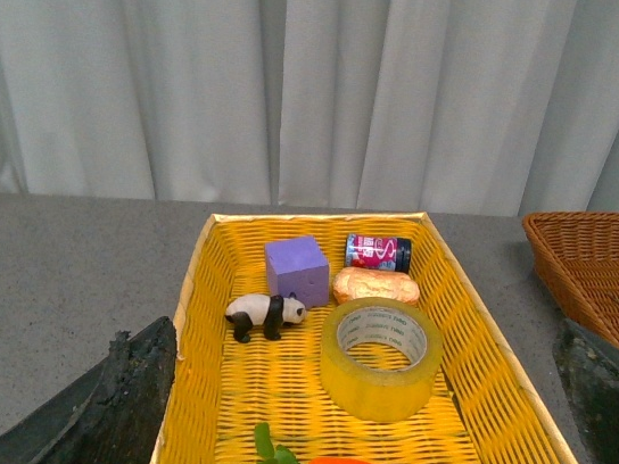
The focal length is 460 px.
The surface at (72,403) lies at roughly 70 millimeters from the camera.
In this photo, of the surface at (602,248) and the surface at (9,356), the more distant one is the surface at (602,248).
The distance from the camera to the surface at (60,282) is 547 millimeters.
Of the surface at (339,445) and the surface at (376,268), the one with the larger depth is the surface at (376,268).
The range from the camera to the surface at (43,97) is 649 millimeters.
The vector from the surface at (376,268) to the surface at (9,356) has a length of 395 millimeters.
